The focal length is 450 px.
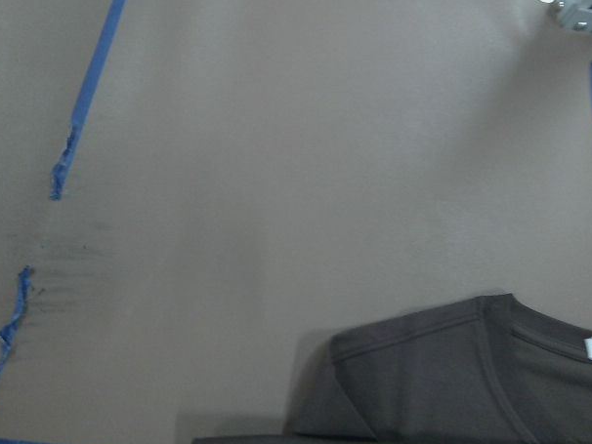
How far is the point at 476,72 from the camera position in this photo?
373 millimetres

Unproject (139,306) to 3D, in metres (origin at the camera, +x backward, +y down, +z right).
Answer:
(-0.278, 0.052, -0.095)

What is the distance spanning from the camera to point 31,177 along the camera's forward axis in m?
0.297

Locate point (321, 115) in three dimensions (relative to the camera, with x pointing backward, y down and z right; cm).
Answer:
(-34.1, -8.0, 1.9)

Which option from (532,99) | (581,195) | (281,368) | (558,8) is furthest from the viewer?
(558,8)

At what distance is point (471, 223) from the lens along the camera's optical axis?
325 mm

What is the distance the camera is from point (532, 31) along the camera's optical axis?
395 millimetres

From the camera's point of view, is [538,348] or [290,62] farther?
[290,62]

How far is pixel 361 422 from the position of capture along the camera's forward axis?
0.880ft

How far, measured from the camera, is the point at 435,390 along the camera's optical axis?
0.921 ft

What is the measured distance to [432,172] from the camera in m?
0.336

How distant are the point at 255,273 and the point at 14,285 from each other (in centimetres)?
14.4

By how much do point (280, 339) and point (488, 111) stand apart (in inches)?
9.55

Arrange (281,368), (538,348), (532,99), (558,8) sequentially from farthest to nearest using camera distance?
1. (558,8)
2. (532,99)
3. (538,348)
4. (281,368)

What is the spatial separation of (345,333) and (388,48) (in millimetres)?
233

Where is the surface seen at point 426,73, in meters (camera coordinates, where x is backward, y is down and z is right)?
(-0.367, -0.120, 0.106)

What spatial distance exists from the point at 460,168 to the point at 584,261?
0.110 m

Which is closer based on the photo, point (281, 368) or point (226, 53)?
point (281, 368)

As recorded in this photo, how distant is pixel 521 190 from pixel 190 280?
0.249 meters

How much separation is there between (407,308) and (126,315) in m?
0.177

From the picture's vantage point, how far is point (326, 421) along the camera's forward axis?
0.874 ft

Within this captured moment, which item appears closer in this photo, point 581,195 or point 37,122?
point 37,122

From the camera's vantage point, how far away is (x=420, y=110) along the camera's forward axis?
13.92 inches
